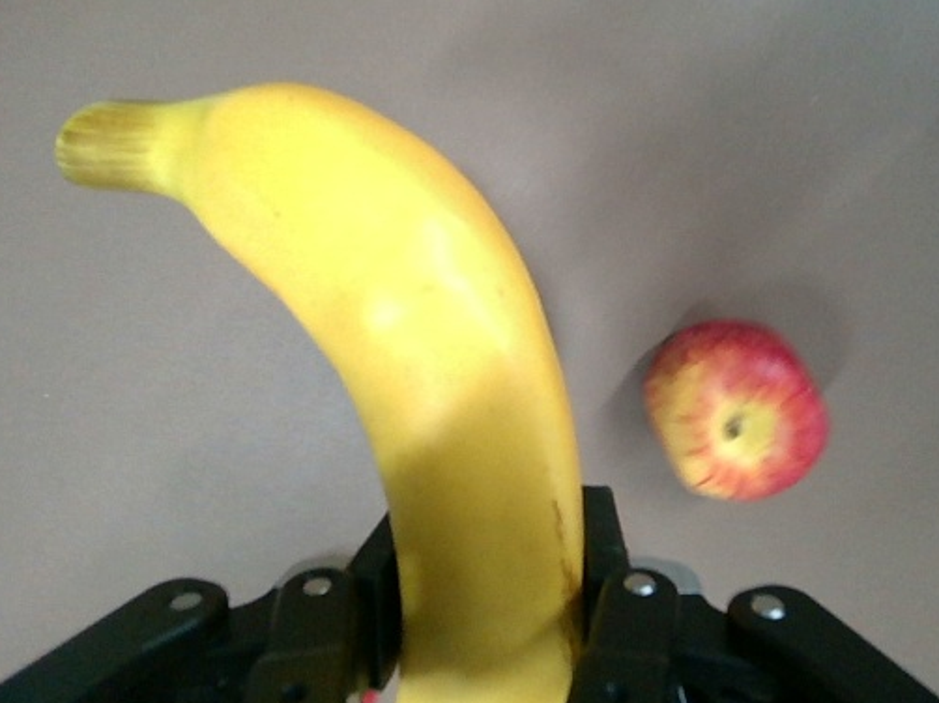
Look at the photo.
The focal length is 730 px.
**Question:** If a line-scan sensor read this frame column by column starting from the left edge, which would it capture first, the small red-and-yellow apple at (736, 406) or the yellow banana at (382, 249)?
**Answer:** the yellow banana

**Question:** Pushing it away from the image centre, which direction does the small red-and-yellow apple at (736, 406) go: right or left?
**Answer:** right

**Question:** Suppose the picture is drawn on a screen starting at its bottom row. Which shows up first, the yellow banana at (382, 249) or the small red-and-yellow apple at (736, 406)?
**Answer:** the small red-and-yellow apple

